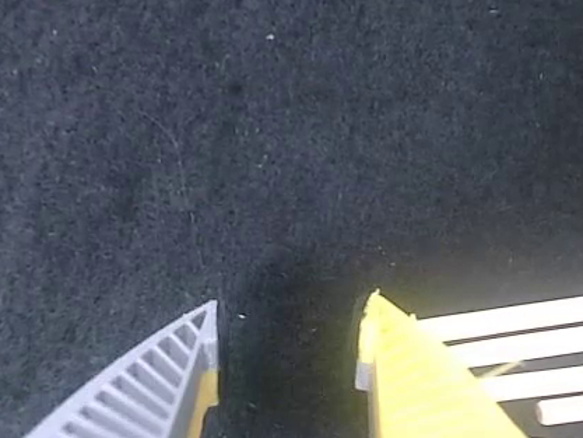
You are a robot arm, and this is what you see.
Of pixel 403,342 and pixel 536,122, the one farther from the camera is pixel 536,122.
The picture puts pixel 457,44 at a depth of 145 millimetres.
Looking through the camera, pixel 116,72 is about 139 millimetres away.
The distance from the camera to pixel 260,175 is 142 millimetres.
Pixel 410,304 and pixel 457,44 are 60 millimetres apart.
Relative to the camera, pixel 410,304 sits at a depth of 145 millimetres.
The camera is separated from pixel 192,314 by 128 millimetres.
